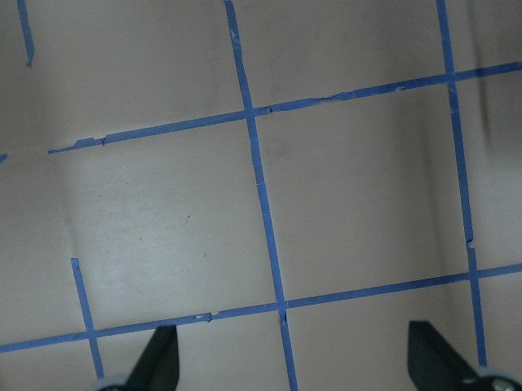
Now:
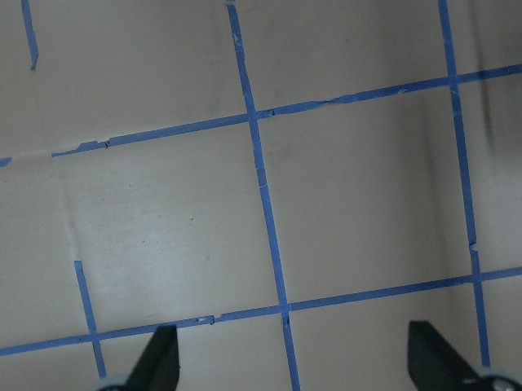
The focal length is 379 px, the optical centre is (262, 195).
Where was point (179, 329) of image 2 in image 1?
[178, 327]
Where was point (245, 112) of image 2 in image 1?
[242, 108]
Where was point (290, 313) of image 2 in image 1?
[287, 310]
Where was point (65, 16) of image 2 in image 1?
[61, 12]
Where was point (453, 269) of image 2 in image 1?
[451, 266]
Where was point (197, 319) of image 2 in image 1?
[194, 317]
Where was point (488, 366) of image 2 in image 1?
[485, 365]
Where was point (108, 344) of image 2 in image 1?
[106, 341]
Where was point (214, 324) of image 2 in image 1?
[212, 322]
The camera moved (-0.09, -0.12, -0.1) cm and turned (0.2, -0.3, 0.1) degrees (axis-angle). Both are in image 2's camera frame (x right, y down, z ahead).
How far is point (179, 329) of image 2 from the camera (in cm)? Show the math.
Match in image 1: (178, 327)
Lens distortion: small
With the camera's turn undone = (178, 327) rotated by (-0.2, 0.3, -0.1) degrees = (180, 328)
Shift in x = 180 - 179 = 1 px, too small to triangulate
Estimated depth ≈ 48.3 cm
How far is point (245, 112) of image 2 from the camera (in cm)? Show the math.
Match in image 1: (242, 108)
Lens distortion: small
With the camera's turn undone = (242, 108) rotated by (-0.2, 0.3, -0.1) degrees = (244, 109)
Shift in y = 109 - 112 = -3 px, too small to triangulate
Estimated depth ≈ 45.3 cm
